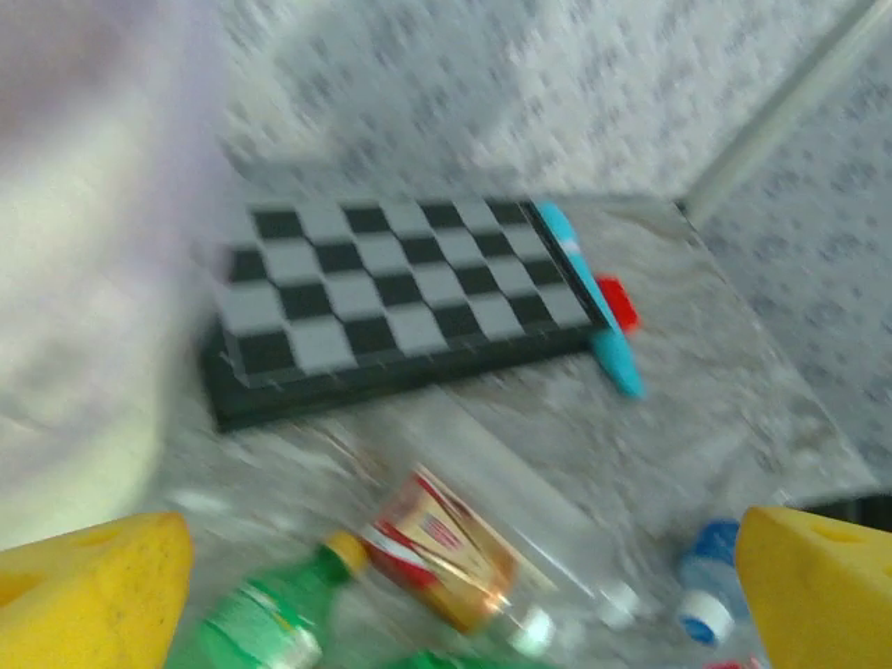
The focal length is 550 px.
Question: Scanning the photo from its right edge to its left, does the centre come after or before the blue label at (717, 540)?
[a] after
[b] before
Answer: a

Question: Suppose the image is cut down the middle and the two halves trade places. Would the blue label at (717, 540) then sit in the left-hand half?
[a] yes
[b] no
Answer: a

